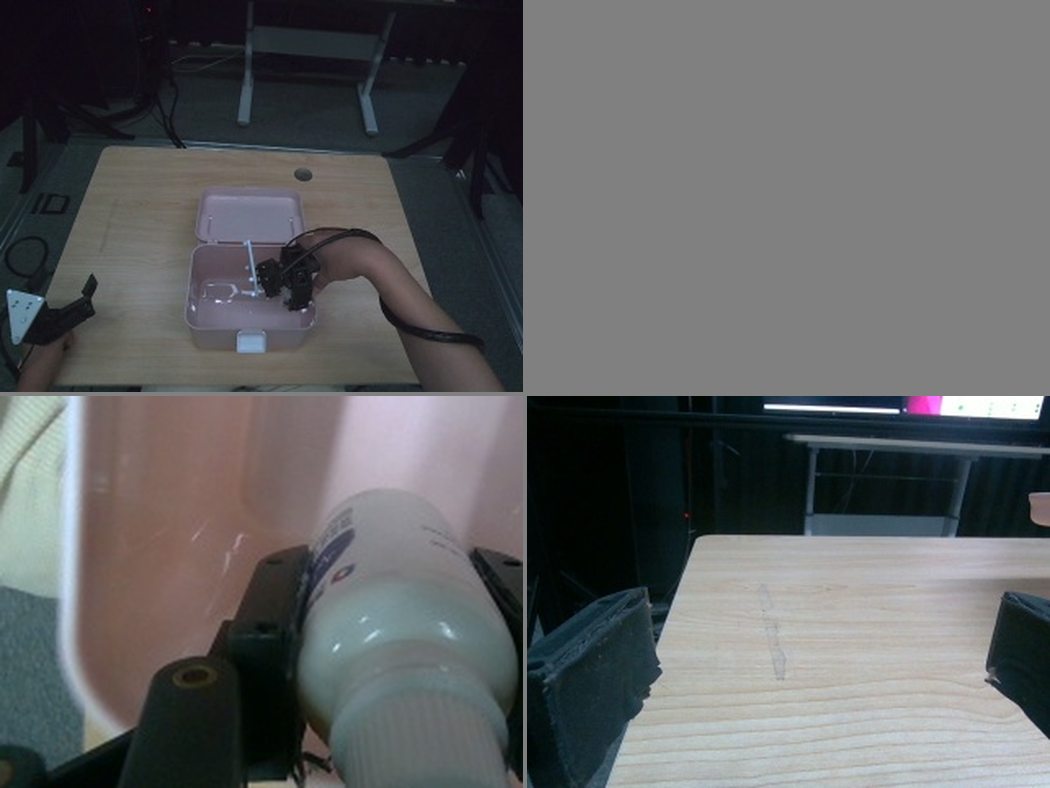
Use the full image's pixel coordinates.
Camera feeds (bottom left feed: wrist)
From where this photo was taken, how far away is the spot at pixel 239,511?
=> About 21.9 centimetres.
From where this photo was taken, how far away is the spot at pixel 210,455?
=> About 20.1 centimetres.
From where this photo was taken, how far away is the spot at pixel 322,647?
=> About 7.6 centimetres.
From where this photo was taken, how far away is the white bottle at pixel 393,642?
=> About 7.1 centimetres.
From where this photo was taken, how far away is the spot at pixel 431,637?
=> About 7.1 centimetres.
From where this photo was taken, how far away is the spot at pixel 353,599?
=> About 7.6 centimetres.
